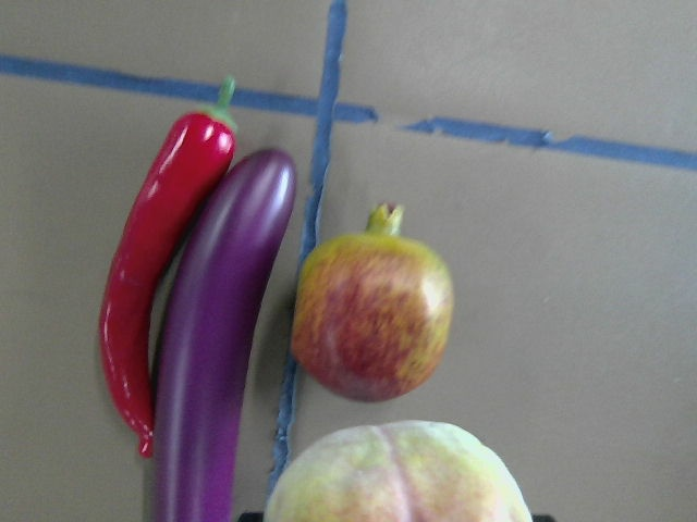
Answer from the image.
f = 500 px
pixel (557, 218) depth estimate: 30.2cm
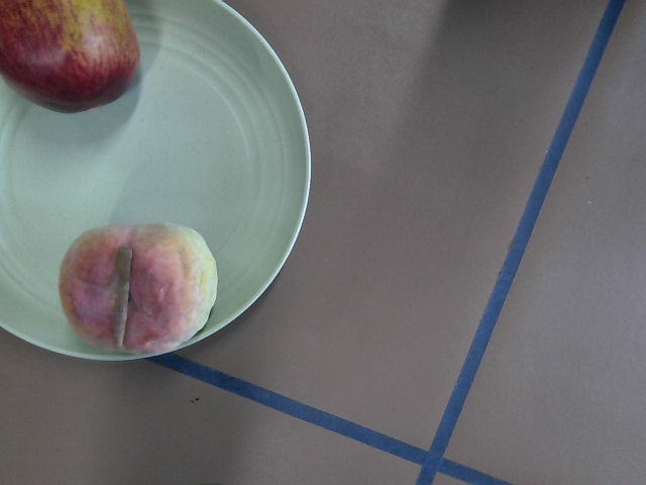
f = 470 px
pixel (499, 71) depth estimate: 30.9cm
